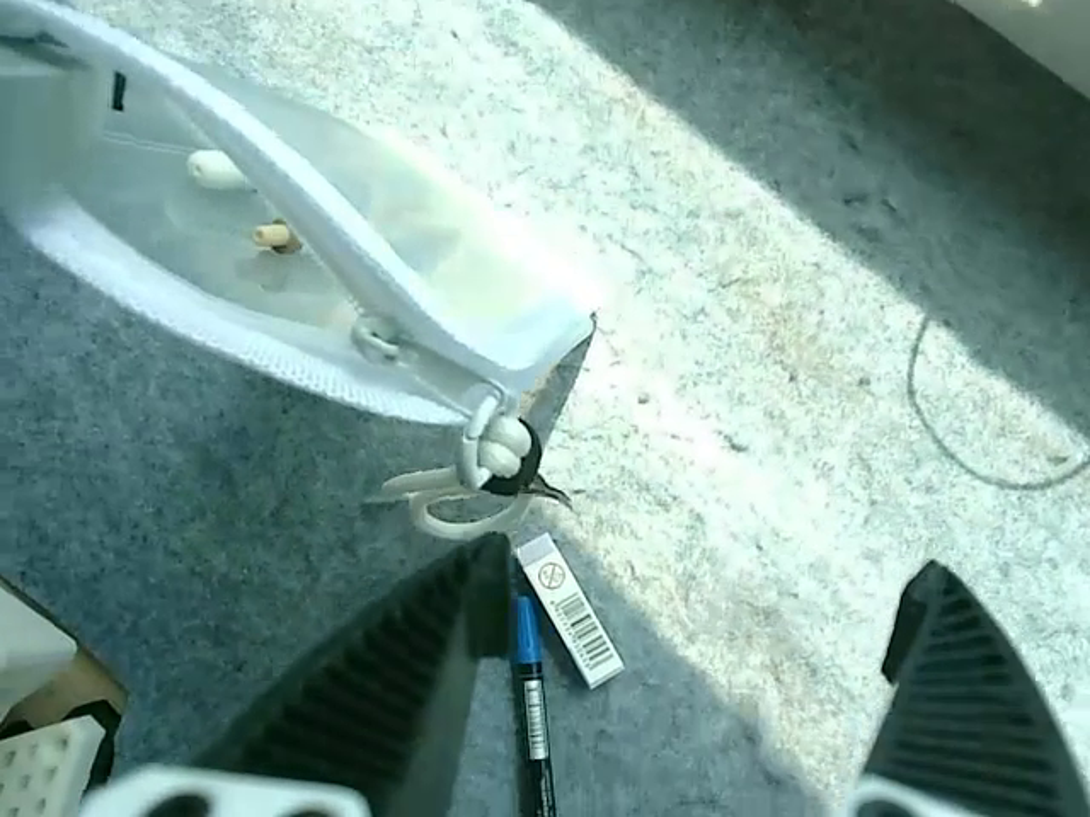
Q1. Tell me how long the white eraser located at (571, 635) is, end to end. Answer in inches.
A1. Approximately 2.3 inches

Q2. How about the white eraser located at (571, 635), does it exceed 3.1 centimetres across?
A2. No

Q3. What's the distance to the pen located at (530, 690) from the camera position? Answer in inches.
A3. Approximately 11.3 inches

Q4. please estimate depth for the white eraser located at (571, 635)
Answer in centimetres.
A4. Approximately 28.6 centimetres

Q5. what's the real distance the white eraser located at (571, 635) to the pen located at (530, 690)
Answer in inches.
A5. Approximately 1.0 inches

